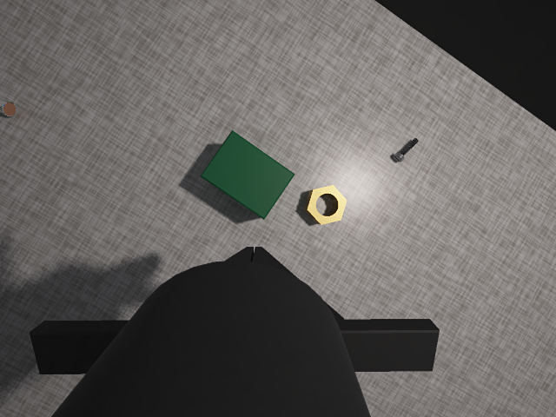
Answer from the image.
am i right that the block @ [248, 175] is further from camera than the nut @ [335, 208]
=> no
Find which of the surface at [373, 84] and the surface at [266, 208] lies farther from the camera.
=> the surface at [373, 84]
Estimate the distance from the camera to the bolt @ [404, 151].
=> about 30.6 centimeters
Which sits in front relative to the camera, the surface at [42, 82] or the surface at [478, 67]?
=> the surface at [42, 82]
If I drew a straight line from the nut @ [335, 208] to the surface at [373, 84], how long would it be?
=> about 15.3 centimeters
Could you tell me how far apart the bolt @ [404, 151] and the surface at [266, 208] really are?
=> about 17.8 centimeters
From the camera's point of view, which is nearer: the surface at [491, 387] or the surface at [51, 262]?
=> the surface at [51, 262]
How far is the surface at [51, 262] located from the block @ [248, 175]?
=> about 22.9 centimeters
